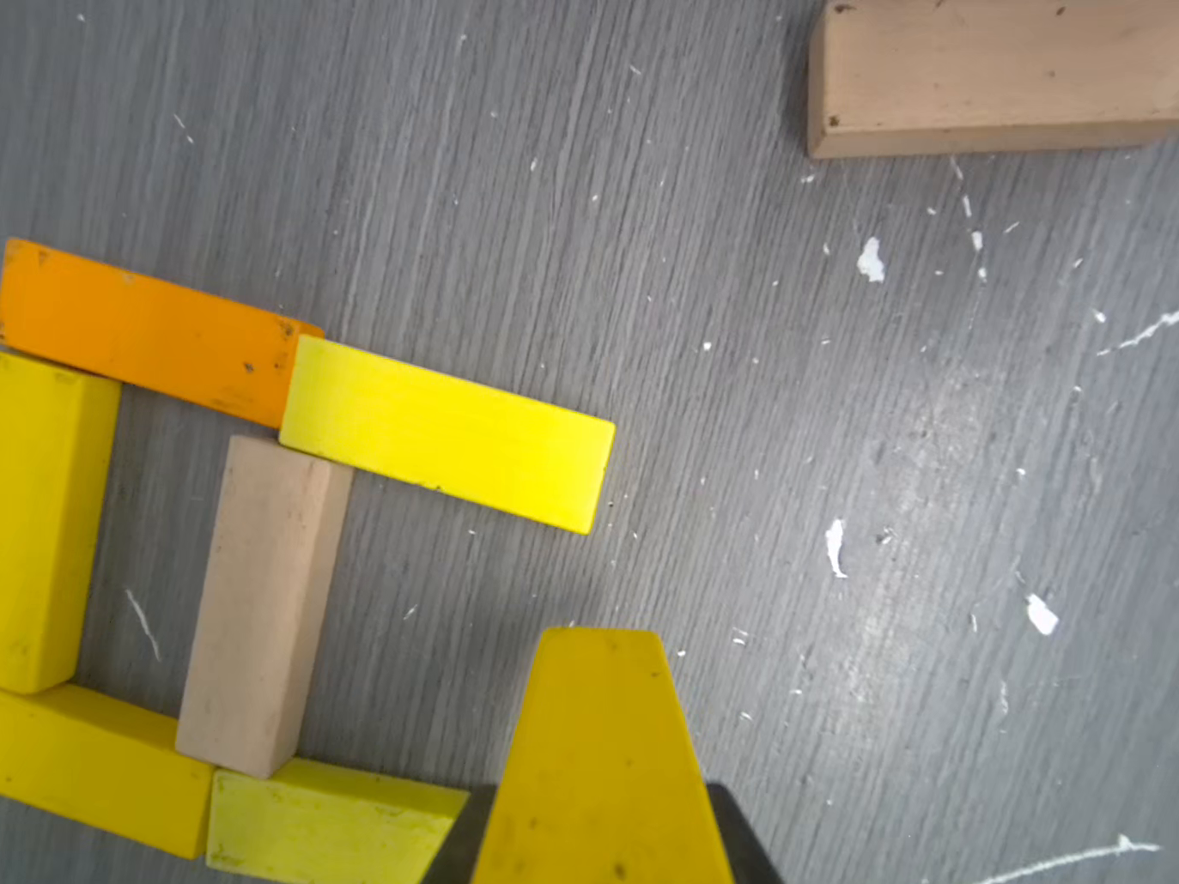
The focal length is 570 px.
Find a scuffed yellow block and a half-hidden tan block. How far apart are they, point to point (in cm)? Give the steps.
Scuffed yellow block: pixel (383, 416), depth ≈ 15.4 cm
Half-hidden tan block: pixel (280, 517), depth ≈ 15.8 cm
Gap across the image ≈ 3.9 cm
Depth gap = 15.8 − 15.4 = 0.4 cm
Total distance = √(gap across the image² + depth gap²) = √(3.9² + 0.4²) = 3.9 cm
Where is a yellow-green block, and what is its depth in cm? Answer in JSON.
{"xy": [343, 831], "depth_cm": 16.2}
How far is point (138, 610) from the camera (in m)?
0.179
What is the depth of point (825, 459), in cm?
16.2
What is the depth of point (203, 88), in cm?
16.6
